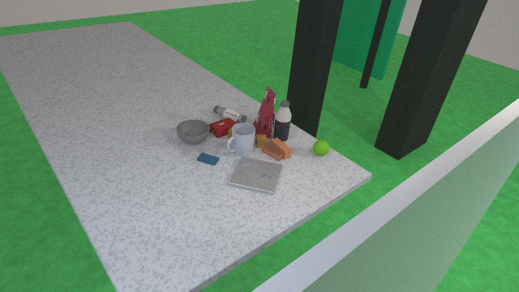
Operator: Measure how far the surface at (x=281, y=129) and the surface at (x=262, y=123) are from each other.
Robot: roughly 3 inches
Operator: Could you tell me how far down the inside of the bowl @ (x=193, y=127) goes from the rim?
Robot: roughly 2 inches
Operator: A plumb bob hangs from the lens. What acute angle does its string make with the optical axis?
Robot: roughly 55 deg
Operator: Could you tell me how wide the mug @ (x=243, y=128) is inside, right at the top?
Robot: roughly 3 inches
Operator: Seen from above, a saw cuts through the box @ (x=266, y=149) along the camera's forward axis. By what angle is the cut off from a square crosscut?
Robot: roughly 42 deg
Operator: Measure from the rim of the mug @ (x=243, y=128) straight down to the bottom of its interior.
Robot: roughly 3 inches
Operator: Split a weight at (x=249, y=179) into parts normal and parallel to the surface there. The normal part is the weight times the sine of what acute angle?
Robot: roughly 90 deg
